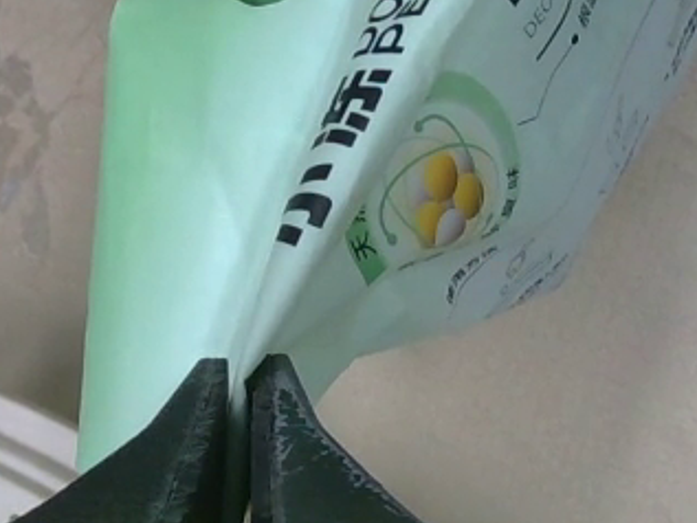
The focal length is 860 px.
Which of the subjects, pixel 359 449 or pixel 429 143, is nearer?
pixel 429 143

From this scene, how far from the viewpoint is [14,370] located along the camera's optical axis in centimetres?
35.3

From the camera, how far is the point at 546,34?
0.181 meters

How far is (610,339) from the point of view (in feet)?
1.066

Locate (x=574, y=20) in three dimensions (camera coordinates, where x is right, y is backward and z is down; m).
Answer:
(0.049, -0.187, -0.052)

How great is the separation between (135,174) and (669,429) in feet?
0.751

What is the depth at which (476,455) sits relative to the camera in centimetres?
32.6

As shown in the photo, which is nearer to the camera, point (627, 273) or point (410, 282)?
point (410, 282)

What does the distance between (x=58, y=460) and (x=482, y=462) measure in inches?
6.06

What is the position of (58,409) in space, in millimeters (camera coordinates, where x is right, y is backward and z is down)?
(-120, -349, 61)

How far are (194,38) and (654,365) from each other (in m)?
0.219

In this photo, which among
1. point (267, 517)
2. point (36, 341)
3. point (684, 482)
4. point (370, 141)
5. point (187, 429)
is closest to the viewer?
point (267, 517)

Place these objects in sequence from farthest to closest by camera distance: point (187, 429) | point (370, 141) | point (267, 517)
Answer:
point (370, 141) > point (187, 429) > point (267, 517)

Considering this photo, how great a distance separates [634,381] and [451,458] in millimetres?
73

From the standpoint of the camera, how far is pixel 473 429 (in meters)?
0.327

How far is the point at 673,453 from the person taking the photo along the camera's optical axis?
318 mm

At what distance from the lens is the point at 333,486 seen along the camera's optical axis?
0.090 metres

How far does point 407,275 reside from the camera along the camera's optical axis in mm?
171

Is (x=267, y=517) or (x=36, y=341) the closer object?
(x=267, y=517)

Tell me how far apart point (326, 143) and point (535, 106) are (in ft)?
0.198

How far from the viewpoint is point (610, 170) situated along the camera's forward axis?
8.81 inches

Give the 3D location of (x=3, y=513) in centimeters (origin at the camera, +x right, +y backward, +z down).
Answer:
(-10.3, -25.1, 7.5)

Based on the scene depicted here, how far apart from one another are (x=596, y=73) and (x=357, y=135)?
0.082 metres
